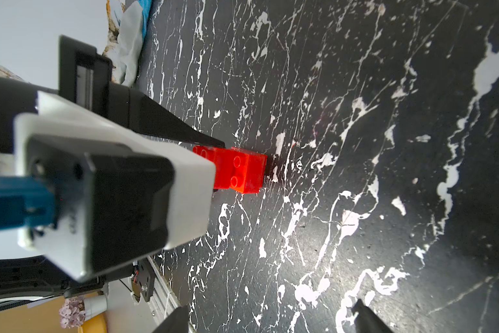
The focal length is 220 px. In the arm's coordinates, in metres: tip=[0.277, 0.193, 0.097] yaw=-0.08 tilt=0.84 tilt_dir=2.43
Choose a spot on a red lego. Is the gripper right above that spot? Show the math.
Red lego: pixel (239, 163)
Where the gripper would land: (354, 268)
Error right in the image ≈ -0.082 m
Error up in the image ≈ 0.074 m
Image right, in the arm's axes = (cos(yaw), sin(yaw)) = (cos(-0.08), sin(-0.08)) = (0.997, -0.080)
Image up, in the arm's axes = (-sin(yaw), cos(yaw)) = (0.080, 0.997)
Move = error right × image right + error up × image up = -0.082 × (0.997, -0.080) + 0.074 × (0.080, 0.997) = (-0.076, 0.080) m
Target = tip + move = (0.277, 0.193) + (-0.076, 0.080) = (0.201, 0.273) m
Distance to move = √((-0.076)² + 0.080²) = 0.110 m
Lined up (within 0.02 m)? 0.110 ≥ 0.02, so no
